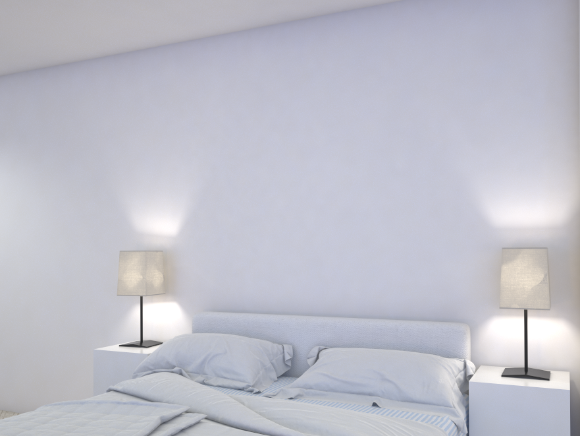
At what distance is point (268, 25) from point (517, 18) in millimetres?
1387

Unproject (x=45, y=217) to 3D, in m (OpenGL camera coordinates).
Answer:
(-1.75, 0.00, -4.21)

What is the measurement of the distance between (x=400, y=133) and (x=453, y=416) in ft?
4.88

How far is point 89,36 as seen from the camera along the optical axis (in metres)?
3.68

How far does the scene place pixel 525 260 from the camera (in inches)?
101

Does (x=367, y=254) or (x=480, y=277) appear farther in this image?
(x=367, y=254)

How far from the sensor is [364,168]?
3.20 meters

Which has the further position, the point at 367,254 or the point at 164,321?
the point at 164,321

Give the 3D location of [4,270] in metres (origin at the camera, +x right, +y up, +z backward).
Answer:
(-2.13, -0.39, -4.37)

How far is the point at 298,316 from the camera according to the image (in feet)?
10.4

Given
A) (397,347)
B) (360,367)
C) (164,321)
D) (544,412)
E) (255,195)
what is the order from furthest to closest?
(164,321), (255,195), (397,347), (360,367), (544,412)

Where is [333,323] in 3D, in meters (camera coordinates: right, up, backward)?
(0.23, -0.56, -3.05)

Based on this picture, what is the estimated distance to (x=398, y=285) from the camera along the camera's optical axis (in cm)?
307

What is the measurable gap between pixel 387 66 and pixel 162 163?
1.54 meters

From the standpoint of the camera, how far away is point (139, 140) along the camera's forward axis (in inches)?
153

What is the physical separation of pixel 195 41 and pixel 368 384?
7.78ft

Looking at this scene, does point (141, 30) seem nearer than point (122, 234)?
Yes

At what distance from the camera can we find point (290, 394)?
8.58 ft

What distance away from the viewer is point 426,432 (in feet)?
6.69

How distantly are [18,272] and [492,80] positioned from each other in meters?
3.48

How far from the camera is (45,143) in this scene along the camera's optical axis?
4.25m

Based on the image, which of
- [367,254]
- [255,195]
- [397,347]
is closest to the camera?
[397,347]

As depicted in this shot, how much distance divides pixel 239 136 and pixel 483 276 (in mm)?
1629
